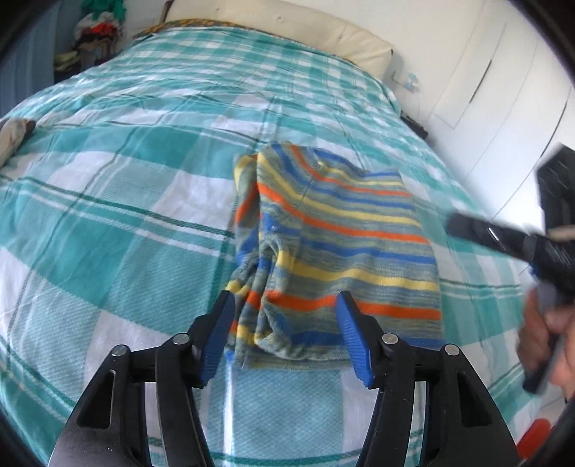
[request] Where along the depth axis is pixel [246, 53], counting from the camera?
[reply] Approx. 0.866 m
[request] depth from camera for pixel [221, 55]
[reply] Approx. 0.815 m
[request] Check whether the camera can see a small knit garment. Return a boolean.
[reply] True
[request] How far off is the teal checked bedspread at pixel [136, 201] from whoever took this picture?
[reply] Approx. 0.179 m
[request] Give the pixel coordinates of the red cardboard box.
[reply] Not in the image
